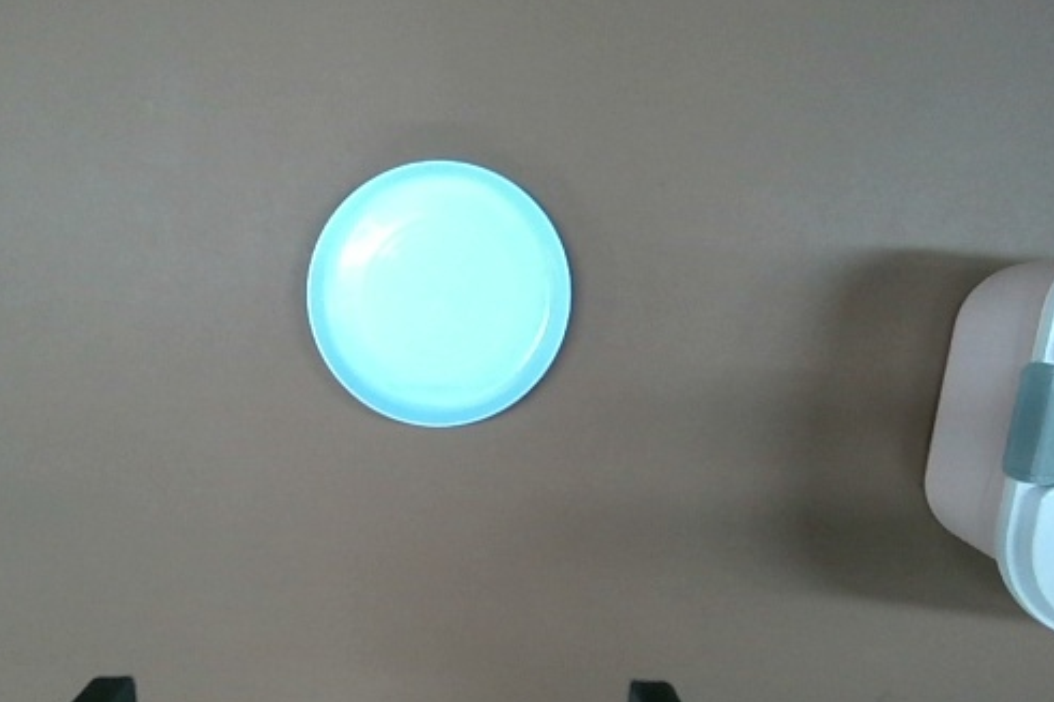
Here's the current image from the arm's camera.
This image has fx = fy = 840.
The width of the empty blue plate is 18.6 cm.
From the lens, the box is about 43.9 cm away.
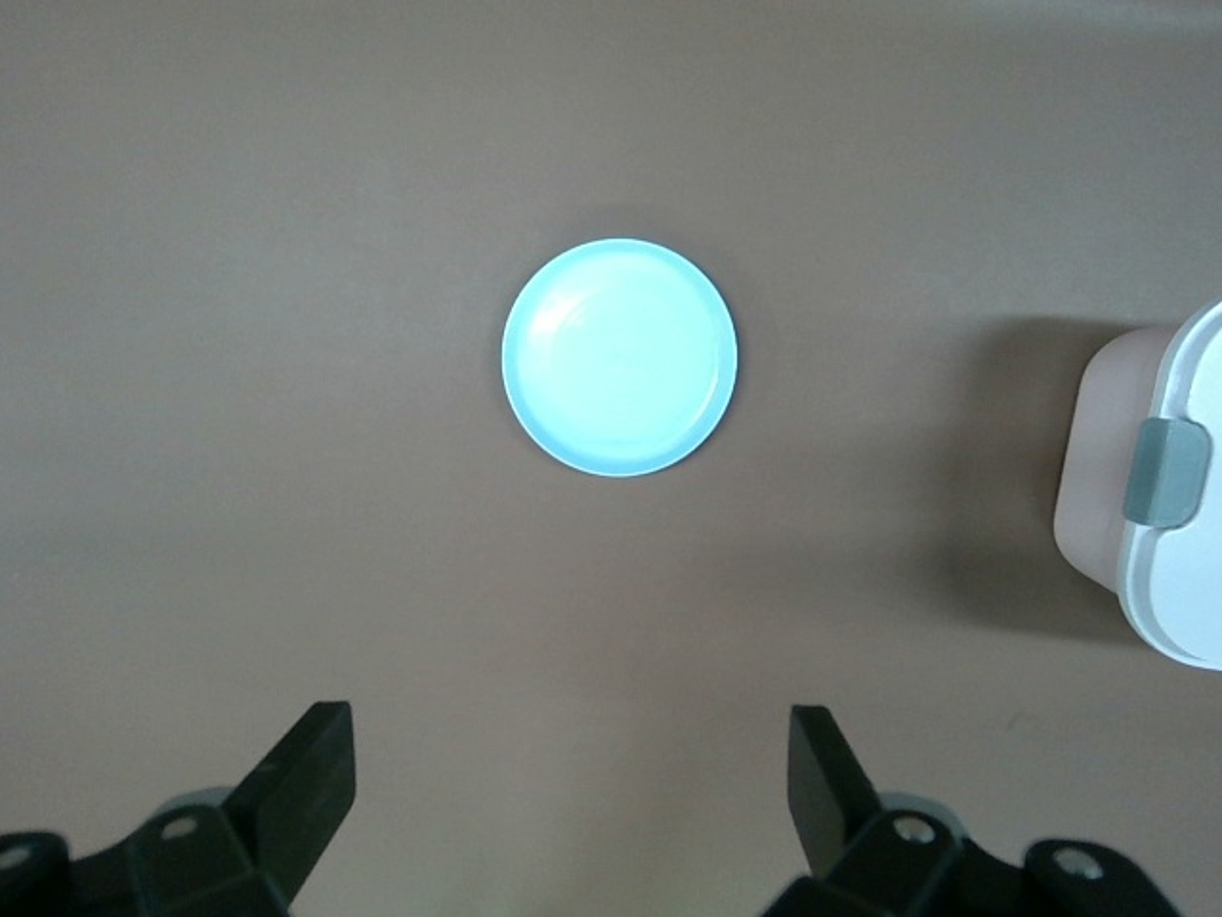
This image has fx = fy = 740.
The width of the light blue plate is 18.7 cm.
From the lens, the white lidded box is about 43.7 cm away.
